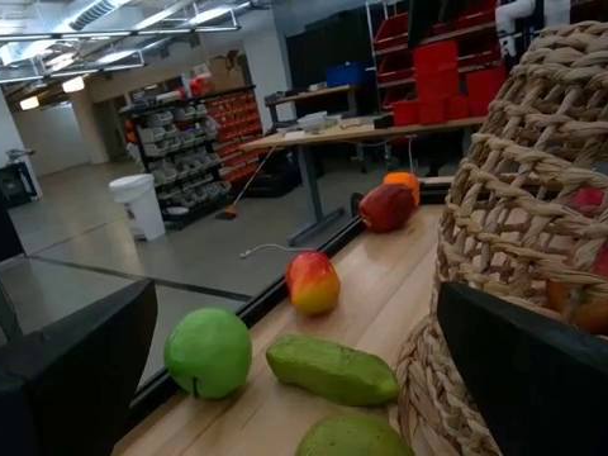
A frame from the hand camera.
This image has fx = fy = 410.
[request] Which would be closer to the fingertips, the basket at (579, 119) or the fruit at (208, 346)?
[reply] the basket
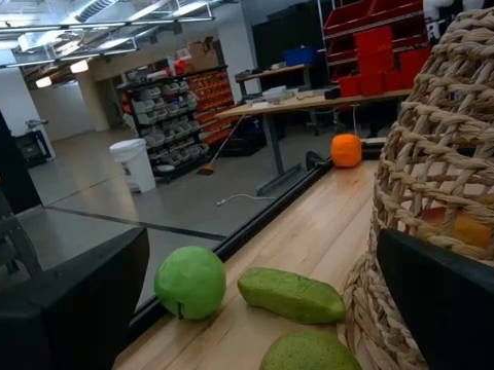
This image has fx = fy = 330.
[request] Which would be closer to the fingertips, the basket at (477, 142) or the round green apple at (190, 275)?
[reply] the basket
